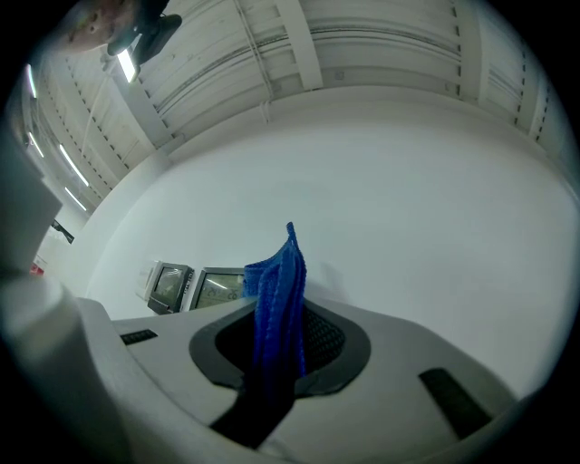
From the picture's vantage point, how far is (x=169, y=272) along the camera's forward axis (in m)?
0.176

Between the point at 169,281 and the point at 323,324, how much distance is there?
231mm

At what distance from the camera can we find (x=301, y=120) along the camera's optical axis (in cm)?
57.2

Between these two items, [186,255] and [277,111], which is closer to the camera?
[186,255]

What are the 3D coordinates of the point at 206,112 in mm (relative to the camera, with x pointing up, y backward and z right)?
(1323, -1121, -952)

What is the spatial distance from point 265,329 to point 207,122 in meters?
1.974

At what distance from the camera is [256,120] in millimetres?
853

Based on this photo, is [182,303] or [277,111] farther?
[277,111]

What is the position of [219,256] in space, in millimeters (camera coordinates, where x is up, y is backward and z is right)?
(-39, -179, -100)

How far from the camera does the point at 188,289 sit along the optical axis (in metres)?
0.159

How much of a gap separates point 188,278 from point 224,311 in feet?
0.494

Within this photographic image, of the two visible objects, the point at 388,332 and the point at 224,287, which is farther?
the point at 224,287

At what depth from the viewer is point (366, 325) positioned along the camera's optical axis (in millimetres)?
61

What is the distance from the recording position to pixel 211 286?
0.462ft

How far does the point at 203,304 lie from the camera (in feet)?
0.423

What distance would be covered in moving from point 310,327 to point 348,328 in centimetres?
2.9

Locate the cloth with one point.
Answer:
[279,300]

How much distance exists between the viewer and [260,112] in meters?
0.809
